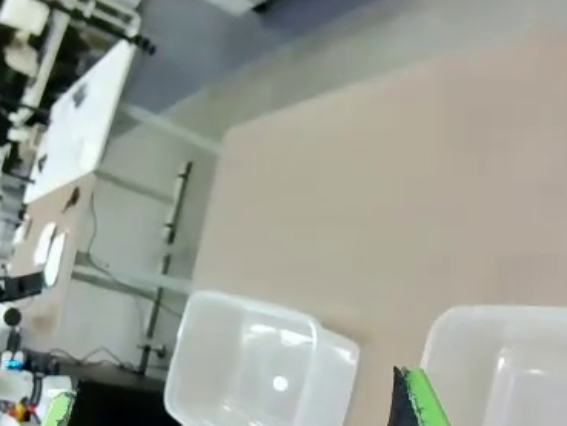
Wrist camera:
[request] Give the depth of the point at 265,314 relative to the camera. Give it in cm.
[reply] 89.7 centimetres or so.
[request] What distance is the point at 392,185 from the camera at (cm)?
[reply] The camera is 76.3 centimetres from the point at 392,185.
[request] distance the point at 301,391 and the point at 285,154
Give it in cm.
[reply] It's about 42.6 centimetres.
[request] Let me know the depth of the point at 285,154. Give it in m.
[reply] Looks like 0.993 metres.
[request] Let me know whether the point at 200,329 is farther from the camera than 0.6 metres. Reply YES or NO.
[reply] YES
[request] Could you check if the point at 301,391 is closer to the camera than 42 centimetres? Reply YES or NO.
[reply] NO
